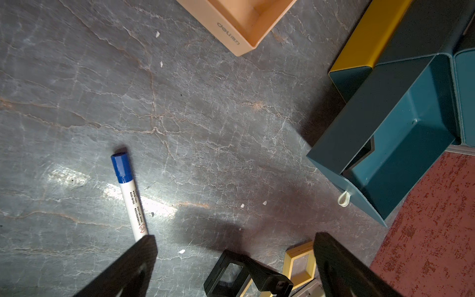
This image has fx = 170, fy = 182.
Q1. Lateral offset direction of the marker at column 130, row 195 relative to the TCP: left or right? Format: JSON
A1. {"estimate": "left"}

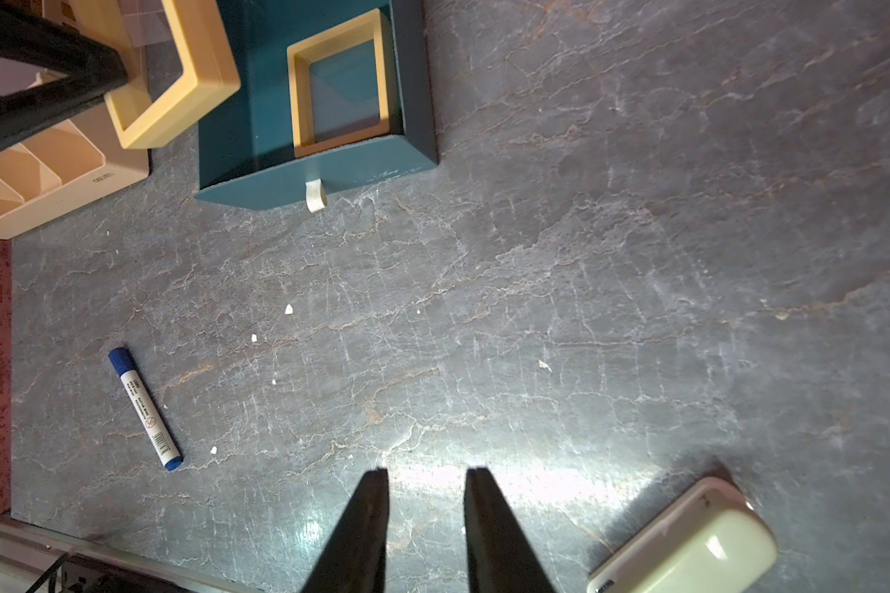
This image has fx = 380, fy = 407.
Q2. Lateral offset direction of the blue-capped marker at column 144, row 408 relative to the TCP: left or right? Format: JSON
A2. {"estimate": "left"}

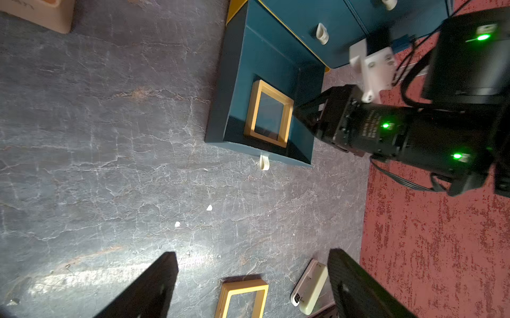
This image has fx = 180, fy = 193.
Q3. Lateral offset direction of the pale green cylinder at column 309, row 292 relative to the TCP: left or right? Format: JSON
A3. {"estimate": "right"}

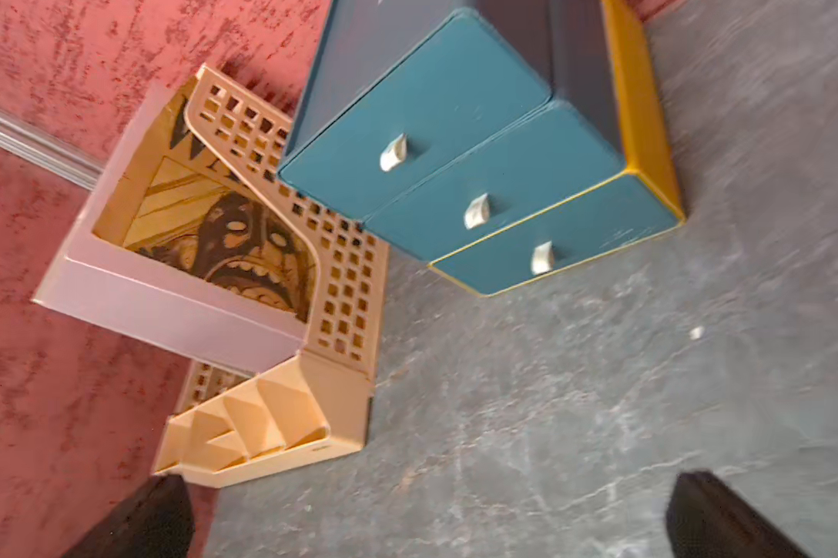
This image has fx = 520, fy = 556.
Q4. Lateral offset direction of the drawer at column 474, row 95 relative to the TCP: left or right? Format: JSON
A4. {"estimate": "right"}

